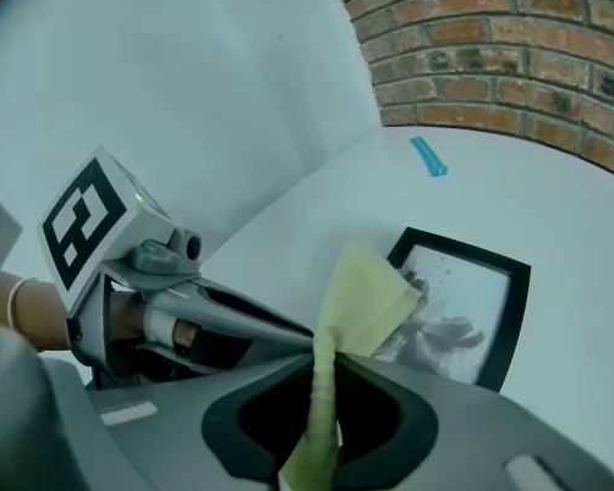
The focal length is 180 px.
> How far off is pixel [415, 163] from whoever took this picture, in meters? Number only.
0.259
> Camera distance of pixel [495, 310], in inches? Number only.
3.2
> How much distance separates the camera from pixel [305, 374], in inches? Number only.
3.3
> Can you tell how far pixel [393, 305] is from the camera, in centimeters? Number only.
11.9
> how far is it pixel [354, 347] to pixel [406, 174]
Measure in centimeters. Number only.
25.4
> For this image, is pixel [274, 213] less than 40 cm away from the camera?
Yes
